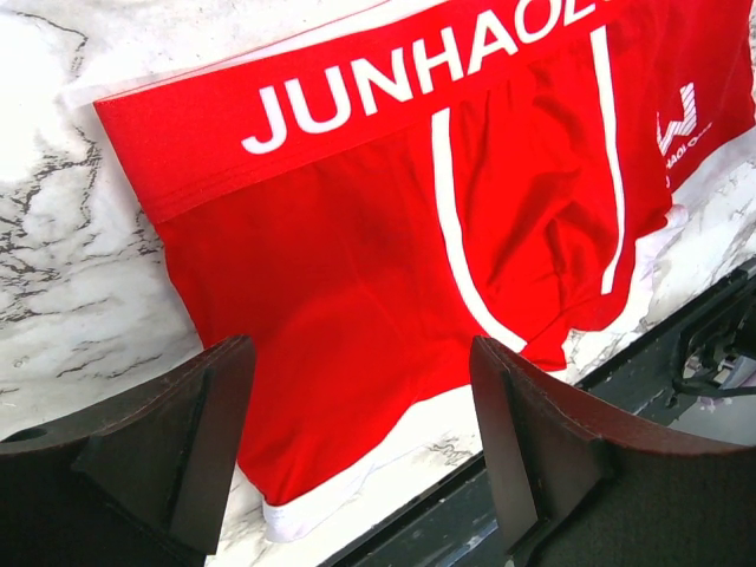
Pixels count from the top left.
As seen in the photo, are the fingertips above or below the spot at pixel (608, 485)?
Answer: Above.
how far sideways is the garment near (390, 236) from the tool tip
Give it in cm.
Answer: Right 1.0 centimeters.
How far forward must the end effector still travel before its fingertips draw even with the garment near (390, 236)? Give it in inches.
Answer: 2.2 inches.
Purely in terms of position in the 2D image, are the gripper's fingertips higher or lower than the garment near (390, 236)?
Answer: Lower.
